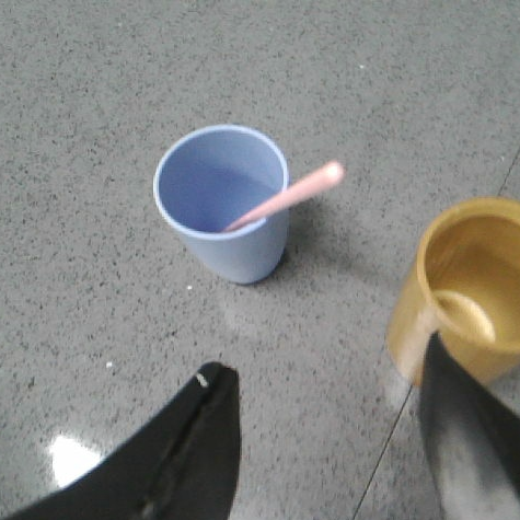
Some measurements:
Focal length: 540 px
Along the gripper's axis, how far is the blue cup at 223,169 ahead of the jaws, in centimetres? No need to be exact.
~26 centimetres

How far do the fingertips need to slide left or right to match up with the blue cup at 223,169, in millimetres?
66 millimetres left

